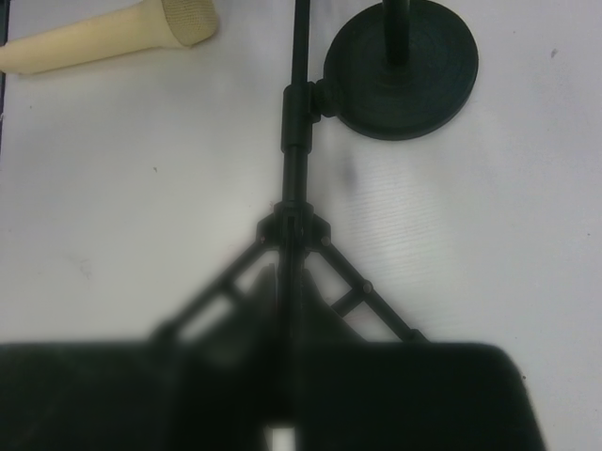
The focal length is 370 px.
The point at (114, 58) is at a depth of 14 inches.
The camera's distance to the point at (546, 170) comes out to 10 inches.
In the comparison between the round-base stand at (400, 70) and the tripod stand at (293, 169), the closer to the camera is the tripod stand.
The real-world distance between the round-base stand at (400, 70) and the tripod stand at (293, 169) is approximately 5 inches.
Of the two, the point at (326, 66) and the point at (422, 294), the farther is the point at (326, 66).
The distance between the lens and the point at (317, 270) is 11 inches.
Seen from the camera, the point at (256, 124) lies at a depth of 12 inches.
